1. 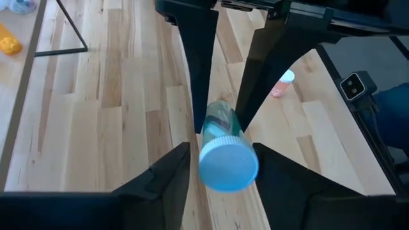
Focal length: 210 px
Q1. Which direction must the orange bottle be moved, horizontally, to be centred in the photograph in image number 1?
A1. Right

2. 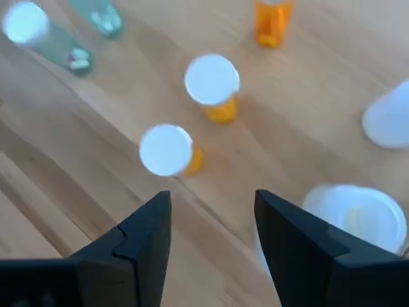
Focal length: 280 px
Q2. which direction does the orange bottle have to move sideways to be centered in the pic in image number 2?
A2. Left

